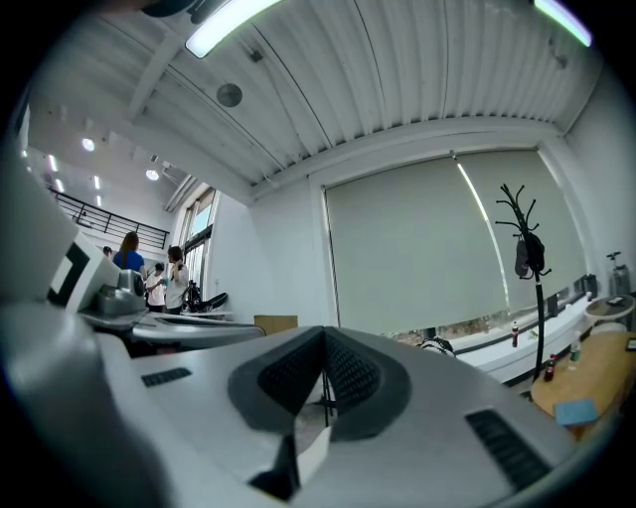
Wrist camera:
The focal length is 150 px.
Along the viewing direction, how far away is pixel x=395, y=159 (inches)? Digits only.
58.7
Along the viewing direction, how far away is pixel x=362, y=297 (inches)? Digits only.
60.3
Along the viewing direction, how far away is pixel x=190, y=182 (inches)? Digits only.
181.2
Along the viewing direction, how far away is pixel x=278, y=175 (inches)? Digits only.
80.8
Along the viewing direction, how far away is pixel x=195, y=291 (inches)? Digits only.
67.8
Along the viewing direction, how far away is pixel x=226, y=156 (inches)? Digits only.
64.4
